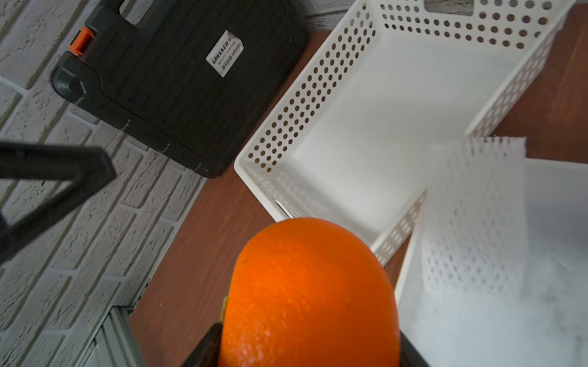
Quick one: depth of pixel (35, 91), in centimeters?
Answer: Maybe 41.3 centimeters.
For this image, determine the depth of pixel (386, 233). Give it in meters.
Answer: Roughly 0.233 meters from the viewpoint.
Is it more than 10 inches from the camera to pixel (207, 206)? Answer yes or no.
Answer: yes
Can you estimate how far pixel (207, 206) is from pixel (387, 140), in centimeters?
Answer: Somewhere around 37.3 centimeters.
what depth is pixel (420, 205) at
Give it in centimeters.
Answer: Maybe 22.7 centimeters.
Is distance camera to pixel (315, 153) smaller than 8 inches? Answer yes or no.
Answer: no
